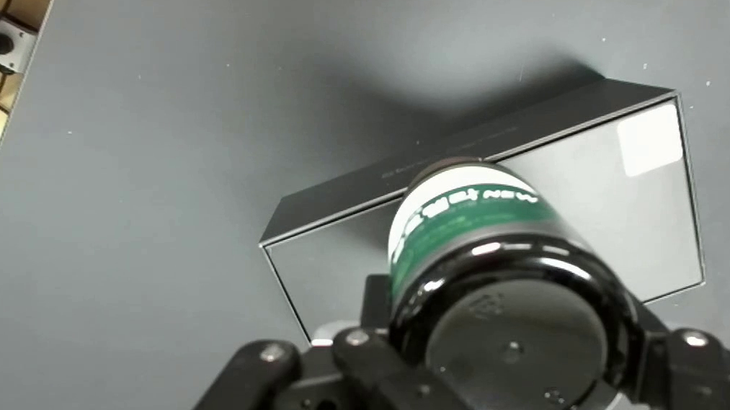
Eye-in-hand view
Suppose the white sticker at [649, 130] were placed in the bottle at [514, 310]'s spot. Would it appear smaller in the camera image than it does now?
=> No.
If the camera wanted to lean toward the bottle at [514, 310], which way would it lean, right or left?
=> Right.
If a horizontal line swept down the image from its top edge, which would it touch first, the bottle at [514, 310] or the white sticker at [649, 130]?
=> The white sticker.
To put the box at [591, 144] at the image centre by sliding the object itself, should it move right or left?
=> Left.
Turn the image a quarter turn counterclockwise. Which of the white sticker at [649, 130] or the bottle at [514, 310] would then be further right?
=> The bottle.
If the picture were gradually cropped from its left side, which of the bottle at [514, 310] or the white sticker at [649, 130] would survive longer?
=> The white sticker.
